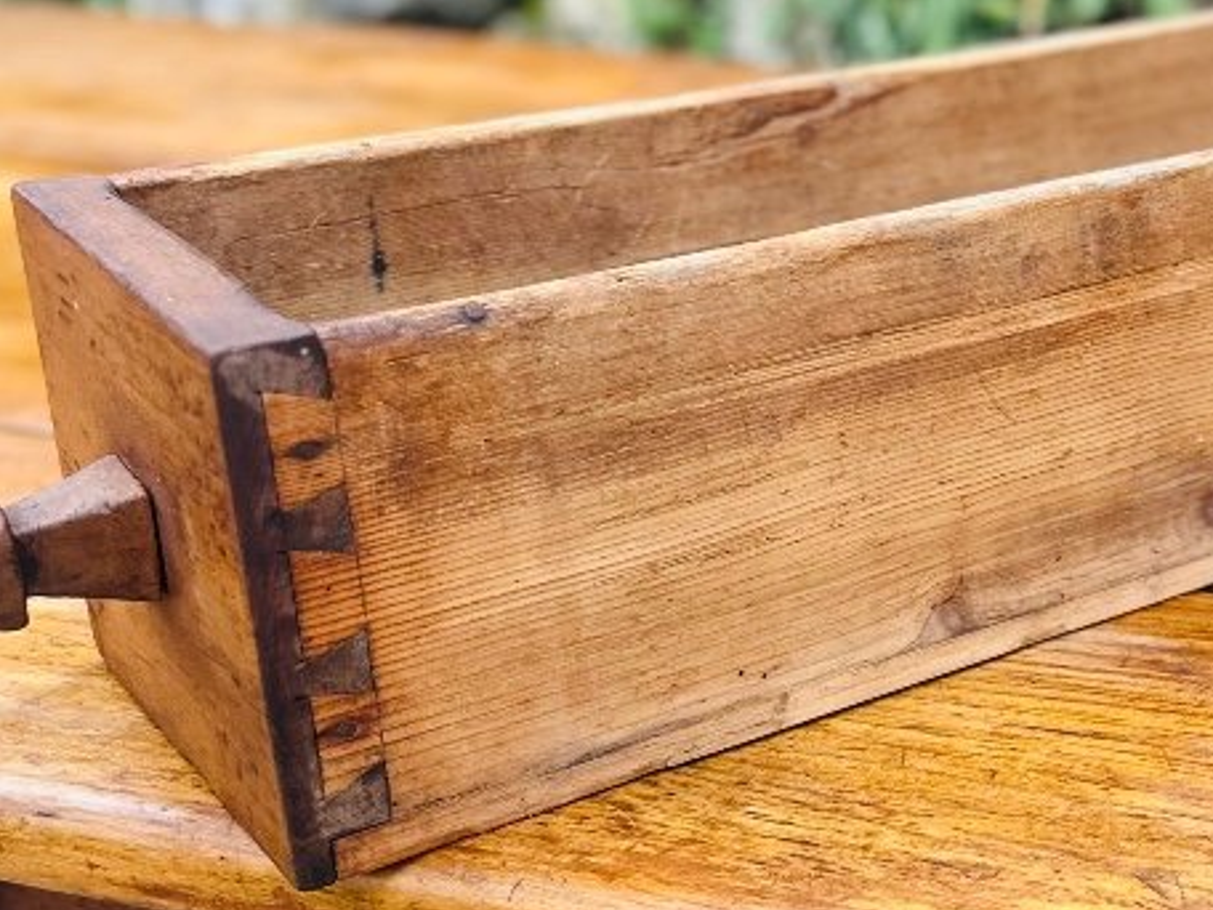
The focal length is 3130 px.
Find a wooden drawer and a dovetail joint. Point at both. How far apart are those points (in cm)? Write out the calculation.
Wooden drawer: at (881, 368), depth ≈ 84.1 cm
Dovetail joint: at (328, 610), depth ≈ 77.2 cm
Difference across the image ≈ 14.8 cm
Depth difference = 84.1 − 77.2 = 6.9 cm
Straight-line distance = √(difference across the image² + depth difference²) = √(14.8² + 6.9²) = 16.3 cm
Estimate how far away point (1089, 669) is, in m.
0.888
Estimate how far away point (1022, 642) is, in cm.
89.7
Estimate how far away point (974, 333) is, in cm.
85.2
